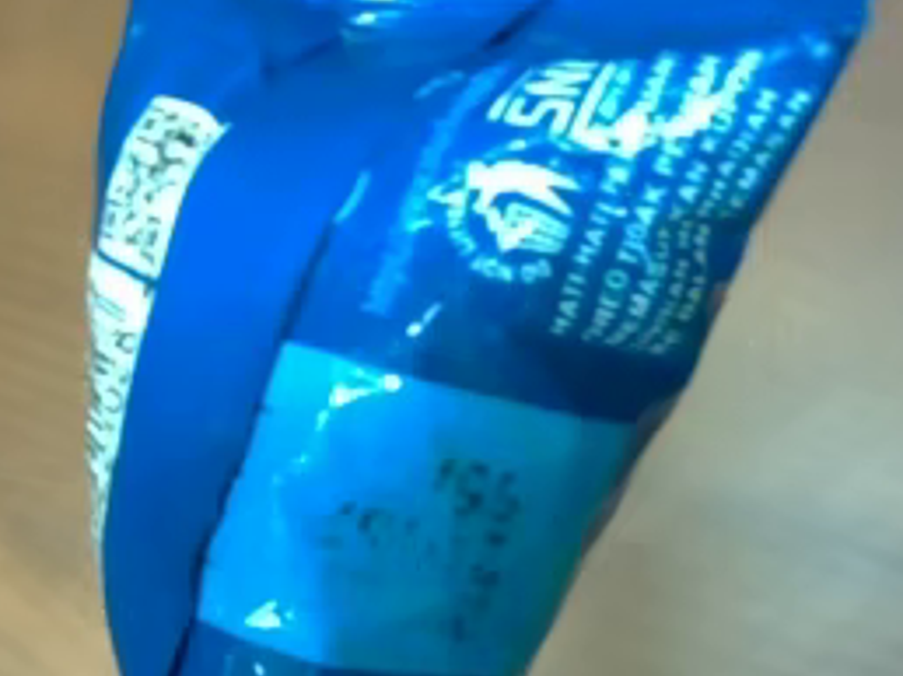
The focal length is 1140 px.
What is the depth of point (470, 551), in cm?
6.1
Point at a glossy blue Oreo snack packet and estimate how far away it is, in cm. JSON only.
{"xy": [460, 106], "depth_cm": 5.7}
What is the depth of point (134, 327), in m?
0.070
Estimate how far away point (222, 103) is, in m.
0.068
